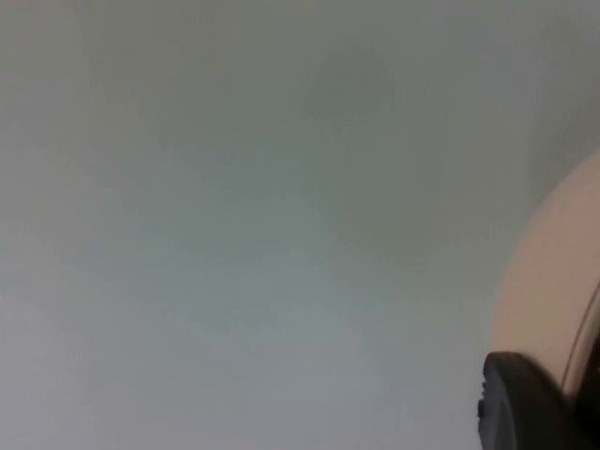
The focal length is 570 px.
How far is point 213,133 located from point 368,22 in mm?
76

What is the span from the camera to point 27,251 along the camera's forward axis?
9.13 inches

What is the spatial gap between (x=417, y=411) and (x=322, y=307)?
0.06m

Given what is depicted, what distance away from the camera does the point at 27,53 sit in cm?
22.1

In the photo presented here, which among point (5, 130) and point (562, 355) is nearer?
point (562, 355)

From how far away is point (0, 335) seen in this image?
0.774 ft

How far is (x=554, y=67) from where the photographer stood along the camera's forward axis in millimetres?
239

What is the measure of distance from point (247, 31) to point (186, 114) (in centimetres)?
4.0

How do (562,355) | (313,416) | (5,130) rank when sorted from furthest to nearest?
(313,416)
(5,130)
(562,355)

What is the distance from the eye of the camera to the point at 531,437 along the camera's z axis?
85mm

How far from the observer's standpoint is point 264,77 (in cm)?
22.9

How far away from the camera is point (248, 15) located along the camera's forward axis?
0.23 metres

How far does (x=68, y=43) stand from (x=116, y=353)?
12.5 cm

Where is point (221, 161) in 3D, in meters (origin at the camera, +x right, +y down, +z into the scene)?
(-0.033, -0.030, 0.233)

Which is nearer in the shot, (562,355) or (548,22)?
(562,355)

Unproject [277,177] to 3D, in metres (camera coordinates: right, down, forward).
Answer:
(-0.011, -0.024, 0.236)

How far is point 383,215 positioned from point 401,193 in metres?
0.01

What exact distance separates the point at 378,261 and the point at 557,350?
0.436 ft

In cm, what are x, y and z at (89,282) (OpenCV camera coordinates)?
(-8.7, 1.9, 23.6)

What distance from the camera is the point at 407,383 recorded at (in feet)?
0.83

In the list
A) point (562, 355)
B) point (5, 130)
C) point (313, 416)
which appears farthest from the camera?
point (313, 416)

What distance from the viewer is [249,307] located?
0.24 meters

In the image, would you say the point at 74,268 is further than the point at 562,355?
Yes
